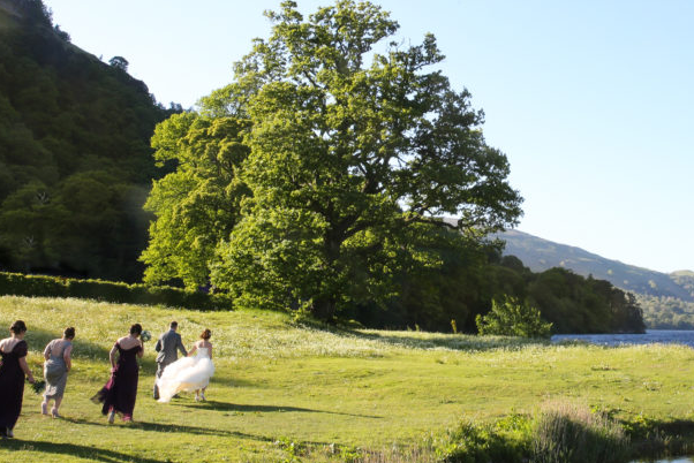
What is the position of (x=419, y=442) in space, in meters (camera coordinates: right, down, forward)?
(1.65, 4.75, 15.42)

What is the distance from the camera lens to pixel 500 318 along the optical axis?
5580 centimetres

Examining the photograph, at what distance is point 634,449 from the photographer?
778 inches

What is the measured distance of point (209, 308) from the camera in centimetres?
4867

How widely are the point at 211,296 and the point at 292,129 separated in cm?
1397

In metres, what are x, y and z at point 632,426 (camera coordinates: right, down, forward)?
(8.80, 6.02, 20.41)

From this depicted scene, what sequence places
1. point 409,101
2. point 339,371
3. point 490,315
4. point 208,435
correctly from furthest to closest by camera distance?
point 490,315, point 409,101, point 339,371, point 208,435

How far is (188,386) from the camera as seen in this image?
2022 cm

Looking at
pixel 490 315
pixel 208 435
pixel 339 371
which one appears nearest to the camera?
pixel 208 435

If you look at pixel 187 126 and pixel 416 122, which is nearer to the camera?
pixel 416 122

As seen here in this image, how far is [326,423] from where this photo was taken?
57.7 feet

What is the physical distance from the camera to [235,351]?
29979 mm

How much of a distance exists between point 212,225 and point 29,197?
37.8 metres

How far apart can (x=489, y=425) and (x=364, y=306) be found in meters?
45.2

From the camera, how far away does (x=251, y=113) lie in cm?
4768

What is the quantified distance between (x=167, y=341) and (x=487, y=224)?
28.6 m

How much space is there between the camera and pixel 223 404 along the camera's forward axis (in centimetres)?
2011

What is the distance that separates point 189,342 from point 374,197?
16445 millimetres

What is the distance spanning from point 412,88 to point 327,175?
8.28m

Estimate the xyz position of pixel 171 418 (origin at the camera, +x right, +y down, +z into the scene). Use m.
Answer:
(-4.33, 4.64, 17.64)

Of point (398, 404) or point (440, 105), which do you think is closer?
point (398, 404)

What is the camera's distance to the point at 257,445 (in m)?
14.5
